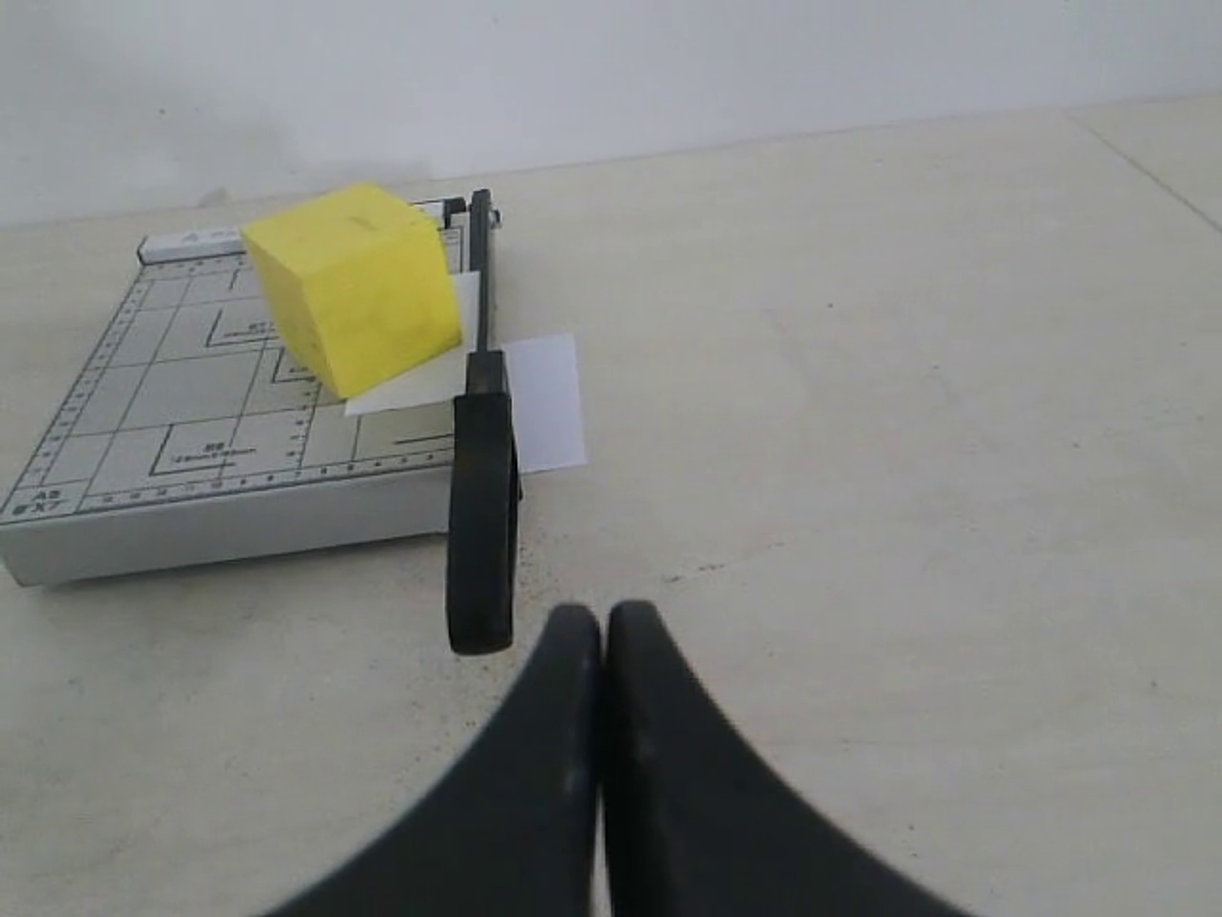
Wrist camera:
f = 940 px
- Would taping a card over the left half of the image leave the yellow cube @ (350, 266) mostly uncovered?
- No.
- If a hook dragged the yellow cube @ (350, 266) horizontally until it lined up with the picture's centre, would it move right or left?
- Right.
